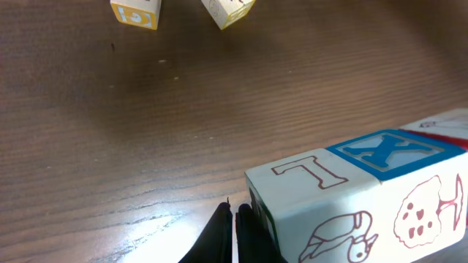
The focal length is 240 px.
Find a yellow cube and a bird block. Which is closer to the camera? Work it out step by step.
Yellow cube: pixel (137, 12), depth: about 16.8 cm
Bird block: pixel (360, 201), depth: about 6.2 cm
Depths: 6.2 < 16.8
Closer: bird block
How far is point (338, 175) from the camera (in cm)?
6.9
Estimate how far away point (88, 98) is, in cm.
17.9
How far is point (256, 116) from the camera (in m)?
0.216
